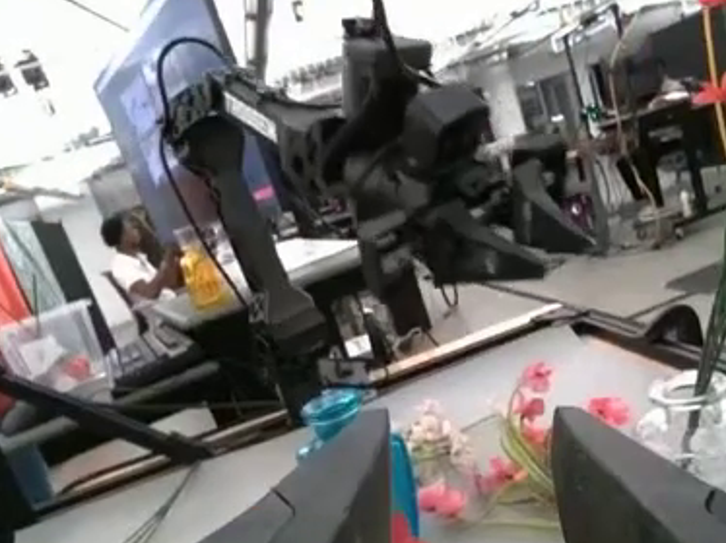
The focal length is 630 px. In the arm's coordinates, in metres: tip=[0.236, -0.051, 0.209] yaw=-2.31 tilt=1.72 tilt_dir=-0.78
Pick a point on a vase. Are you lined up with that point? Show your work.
Vase: pixel (703, 427)
Where the gripper would land, going straight down: below the picture
Gap right in the picture ≈ 0.123 m
Gap up in the picture ≈ 0.236 m
Picture right, in the arm's axes = (cos(yaw), sin(yaw)) = (cos(-2.31), sin(-2.31)) = (-0.674, -0.739)
Picture up, in the arm's axes = (-sin(yaw), cos(yaw)) = (0.739, -0.674)
Move = gap right · picture right + gap up · picture up = 0.123 · (-0.674, -0.739) + 0.236 · (0.739, -0.674) = (0.092, -0.250) m
Target = tip + move = (0.236, -0.051) + (0.092, -0.250) = (0.328, -0.301) m
Distance to move = √(0.092² + (-0.250)²) = 0.266 m
Lined up (within 0.02 m)? 0.266 ≥ 0.02, so no
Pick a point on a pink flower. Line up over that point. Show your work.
Pink flower: pixel (534, 377)
Where the gripper would land, going straight down: below the picture
Gap right in the picture ≈ 0.055 m
Gap up in the picture ≈ 0.384 m
Picture right, in the arm's axes = (cos(yaw), sin(yaw)) = (cos(-2.31), sin(-2.31)) = (-0.674, -0.739)
Picture up, in the arm's axes = (-sin(yaw), cos(yaw)) = (0.739, -0.674)
Move = gap right · picture right + gap up · picture up = 0.055 · (-0.674, -0.739) + 0.384 · (0.739, -0.674) = (0.247, -0.299) m
Target = tip + move = (0.236, -0.051) + (0.247, -0.299) = (0.483, -0.350) m
Distance to move = √(0.247² + (-0.299)²) = 0.388 m
Already lined up (within 0.02 m)? 0.388 ≥ 0.02, so no
